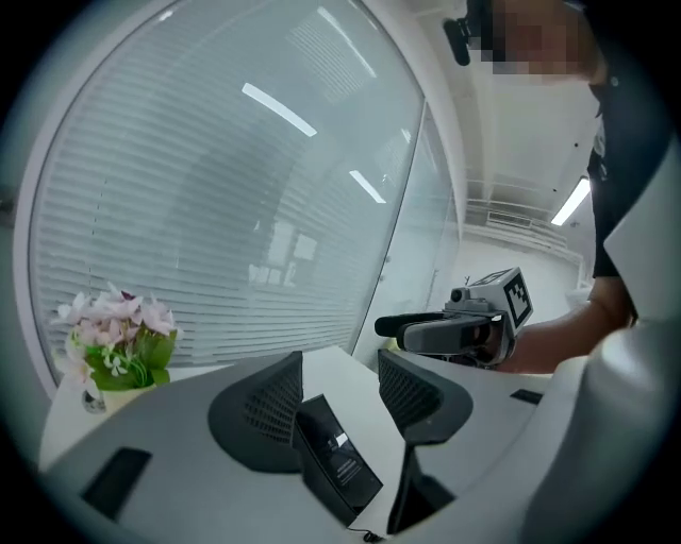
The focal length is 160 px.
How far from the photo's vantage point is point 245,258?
34.4cm

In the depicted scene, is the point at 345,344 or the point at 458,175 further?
the point at 458,175

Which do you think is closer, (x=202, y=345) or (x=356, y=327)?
(x=202, y=345)

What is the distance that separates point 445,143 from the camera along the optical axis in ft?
3.455

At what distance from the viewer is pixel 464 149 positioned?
1787 millimetres

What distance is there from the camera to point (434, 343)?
0.130 m

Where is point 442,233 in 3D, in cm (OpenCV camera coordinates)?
(106.8, -42.6, 151.3)

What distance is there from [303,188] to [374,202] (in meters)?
0.324

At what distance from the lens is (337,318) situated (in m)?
0.638

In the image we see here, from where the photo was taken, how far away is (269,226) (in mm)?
365

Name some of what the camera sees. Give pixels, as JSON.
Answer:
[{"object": "telephone", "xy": [338, 463]}]

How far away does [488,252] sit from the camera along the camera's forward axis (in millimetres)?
2633

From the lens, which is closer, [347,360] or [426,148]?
[347,360]

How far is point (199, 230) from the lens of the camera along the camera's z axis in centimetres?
25.6

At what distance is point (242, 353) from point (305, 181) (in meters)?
0.509

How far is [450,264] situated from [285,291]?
2901 mm

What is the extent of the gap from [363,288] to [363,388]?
399mm

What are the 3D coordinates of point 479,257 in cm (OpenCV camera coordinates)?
(286.5, -32.7, 272.8)
